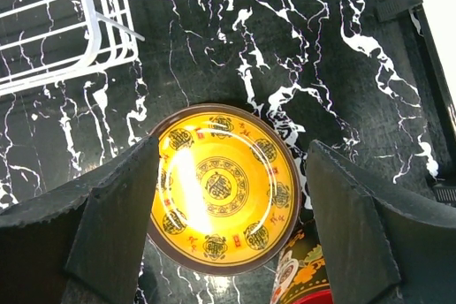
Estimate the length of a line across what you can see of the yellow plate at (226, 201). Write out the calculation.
True size ≈ 14.9 cm
Opposite edges: (222, 274), (228, 106)
Size in the image = √((228 − 222)² + (274 − 106)²) = 168 px
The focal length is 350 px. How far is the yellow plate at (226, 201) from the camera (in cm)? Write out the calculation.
Depth = focal length × true size ÷ size in the image = 350 × 14.9 ÷ 168 = 31.0 cm
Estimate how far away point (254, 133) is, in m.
0.298
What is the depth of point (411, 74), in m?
0.278
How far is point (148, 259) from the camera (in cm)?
33.5
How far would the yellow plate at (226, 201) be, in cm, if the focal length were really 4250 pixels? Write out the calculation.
Depth = focal length × true size ÷ size in the image = 4250 × 14.9 ÷ 168 = 376.9 cm
